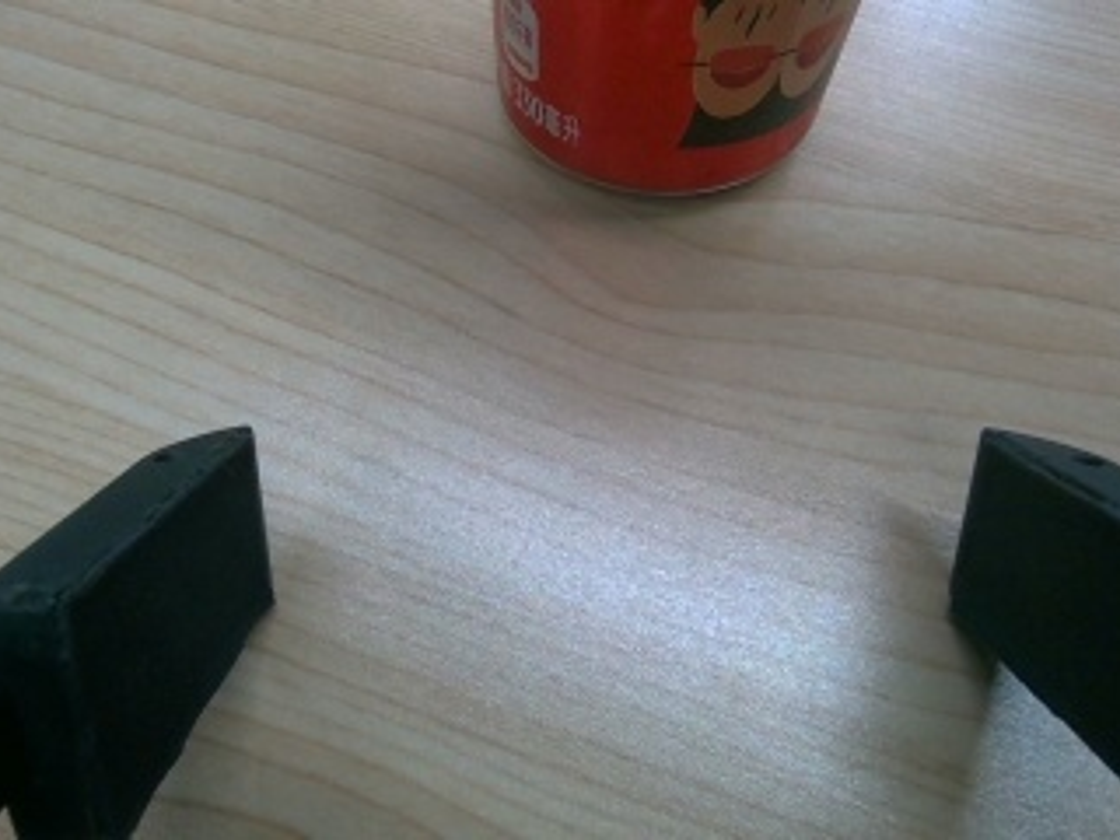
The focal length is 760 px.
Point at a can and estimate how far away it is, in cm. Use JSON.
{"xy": [663, 92], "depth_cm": 10.8}
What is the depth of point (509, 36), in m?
0.116
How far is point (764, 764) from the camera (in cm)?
9.0
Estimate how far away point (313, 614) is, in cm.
9.8
